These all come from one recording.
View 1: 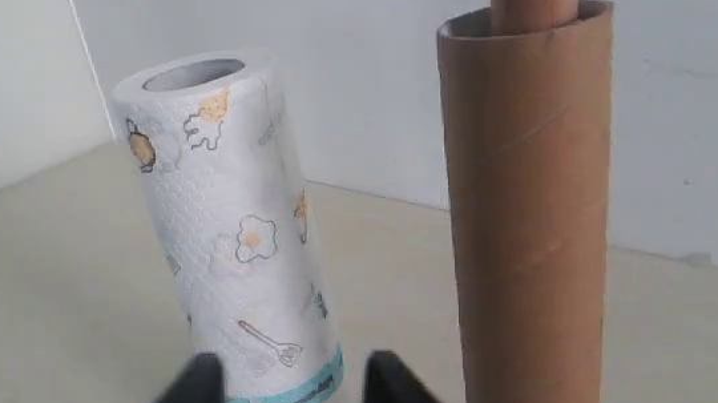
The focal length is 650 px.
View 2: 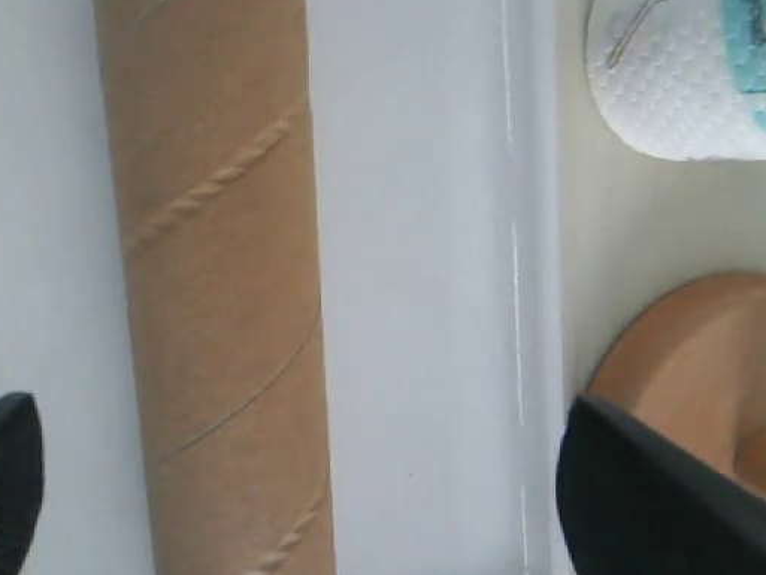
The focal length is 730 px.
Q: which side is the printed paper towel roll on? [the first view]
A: left
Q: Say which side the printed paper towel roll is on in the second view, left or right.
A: right
